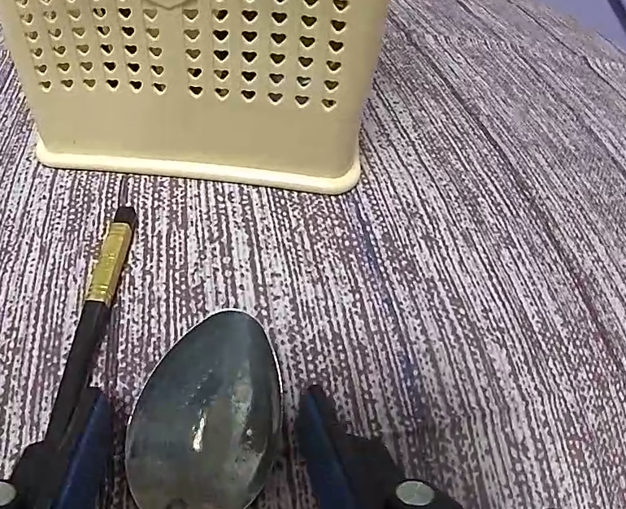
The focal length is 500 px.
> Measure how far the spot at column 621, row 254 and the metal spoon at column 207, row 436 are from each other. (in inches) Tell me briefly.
Roughly 7.4 inches.
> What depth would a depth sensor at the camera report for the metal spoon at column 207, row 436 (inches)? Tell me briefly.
Estimated at 4.1 inches.
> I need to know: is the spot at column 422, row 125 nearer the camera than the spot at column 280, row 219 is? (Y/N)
N.
